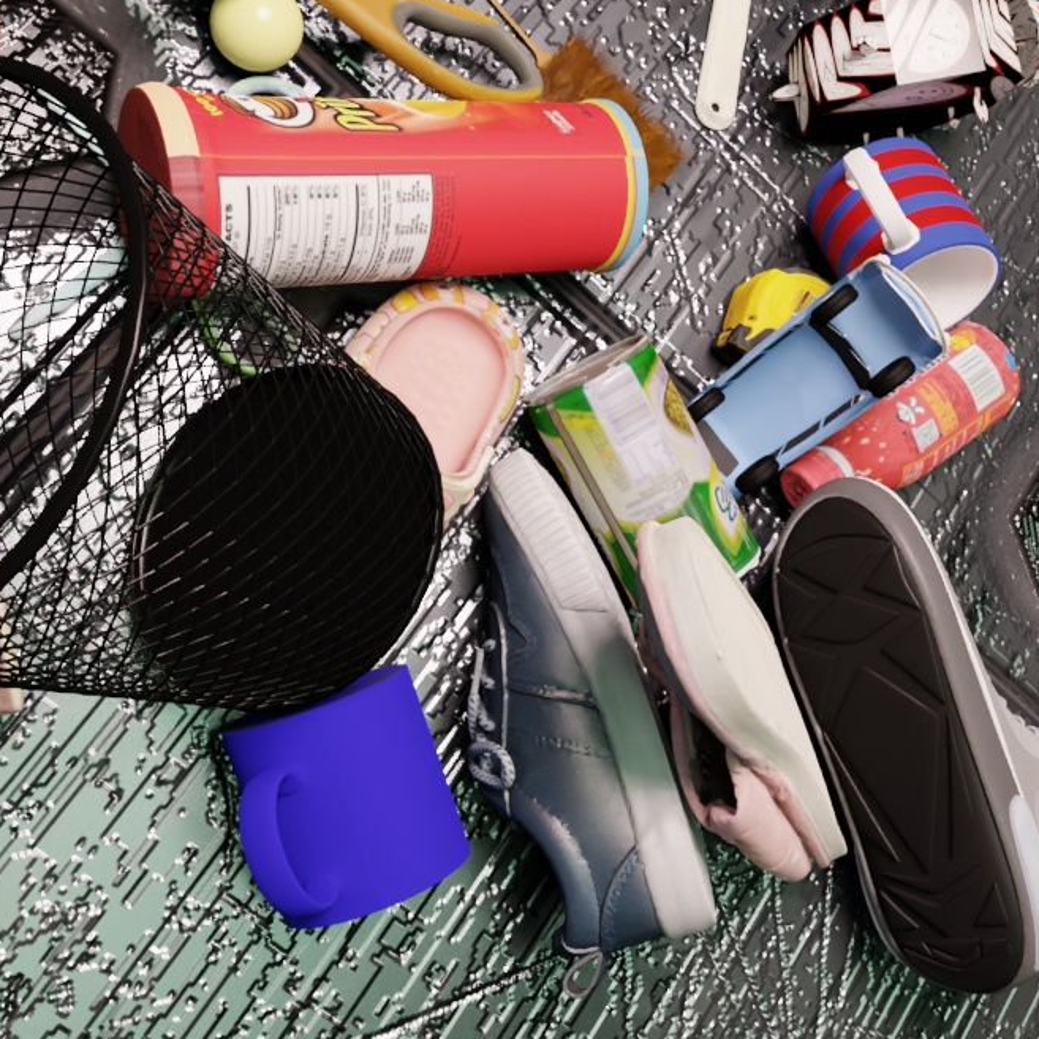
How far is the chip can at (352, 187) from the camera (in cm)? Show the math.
Edges: (124, 148), (649, 168)
Real size across the line of sight ≈ 22.8 cm
Size in pixels = √((649 − 124)² + (168 − 148)²) = 525 px
Focal length ≈ 1450 px
Depth = focal length × real size ÷ size in pixels = 1450 × 22.8 ÷ 525 = 63.0 cm
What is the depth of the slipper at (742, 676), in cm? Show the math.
Edges: (668, 519), (788, 880)
Real size across the line of sight ≈ 16.3 cm
Size in pixels = √((788 − 668)² + (880 − 519)²) = 380 px
Depth = focal length × real size ÷ size in pixels = 1450 × 16.3 ÷ 380 = 62.2 cm
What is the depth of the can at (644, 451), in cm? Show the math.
Edges: (617, 342), (742, 575)
Real size across the line of sight ≈ 12.4 cm
Size in pixels = √((742 − 617)² + (575 − 342)²) = 264 px
Depth = focal length × real size ÷ size in pixels = 1450 × 12.4 ÷ 264 = 68.1 cm
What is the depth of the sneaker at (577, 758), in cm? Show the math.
Edges: (494, 464), (650, 942)
Real size across the line of sight ≈ 22.4 cm
Size in pixels = √((650 − 494)² + (942 − 464)²) = 503 px
Depth = focal length × real size ÷ size in pixels = 1450 × 22.4 ÷ 503 = 64.6 cm
